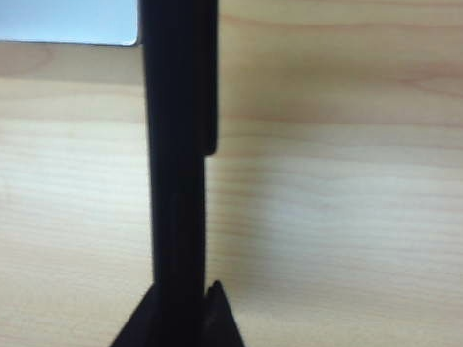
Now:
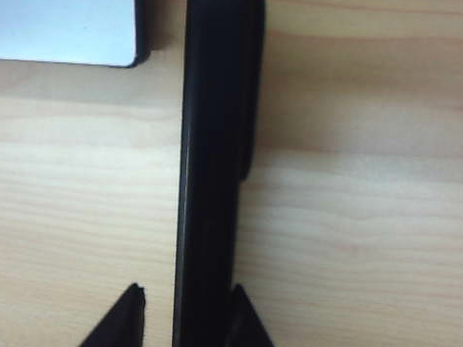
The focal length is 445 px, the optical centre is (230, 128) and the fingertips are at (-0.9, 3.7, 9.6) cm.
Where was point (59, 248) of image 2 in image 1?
[68, 215]
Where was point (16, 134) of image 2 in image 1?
[35, 112]
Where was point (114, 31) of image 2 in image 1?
[118, 15]
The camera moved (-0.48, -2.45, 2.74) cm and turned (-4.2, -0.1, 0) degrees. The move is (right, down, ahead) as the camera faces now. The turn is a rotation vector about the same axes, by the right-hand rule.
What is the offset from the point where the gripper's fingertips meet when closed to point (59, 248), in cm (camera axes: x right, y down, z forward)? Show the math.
In image 1: (68, 215)
Lens distortion: small
With the camera's turn undone = (68, 215) rotated by (4.2, 0.1, 0) degrees = (71, 182)
Disparity in y = 182 − 248 = -66 px
Pixels from centre = 182 − 128 = 54 px
Depth = (focal length × move down − pixels from centre × move ahead) / disparity = (445 × (-2.45) − 54 × 2.74) / (-66) = (-1090.25 − 147.96) / (-66) = -1238.21 / (-66) = 18.8 cm
Right of the camera = (x − centre x) × depth / focal length = (59 − 230) × 18.8 / 445 = -7.2 cm
Down from the camera = (y − centre y) × depth / focal length = (248 − 128) × 18.8 / 445 = 5.1 cm
Offset = (right, down, depth) − fingertips = (-7.2, 5.1, 18.8) − (-0.9, 3.7, 9.6) = (-6.3, 1.4, 9.2) cm
Between the fingers? no
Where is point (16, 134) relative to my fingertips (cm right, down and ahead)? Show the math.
In image 1: (35, 112)
Lens distortion: small
With the camera's turn undone = (35, 112) rotated by (4.2, 0.1, 0) degrees = (35, 79)
Disparity in y = 79 − 134 = -55 px
Pixels from centre = 79 − 128 = -49 px
Depth = (focal length × move down − pixels from centre × move ahead) / disparity = (445 × (-2.45) − (-49) × 2.74) / (-55) = (-1090.25 − (-134.26)) / (-55) = -955.99 / (-55) = 17.4 cm
Right of the camera = (x − centre x) × depth / focal length = (16 − 230) × 17.4 / 445 = -8.4 cm
Down from the camera = (y − centre y) × depth / focal length = (134 − 128) × 17.4 / 445 = 0.2 cm
Offset = (right, down, depth) − fingertips = (-8.4, 0.2, 17.4) − (-0.9, 3.7, 9.6) = (-7.5, -3.5, 7.8) cm
Between the fingers? no
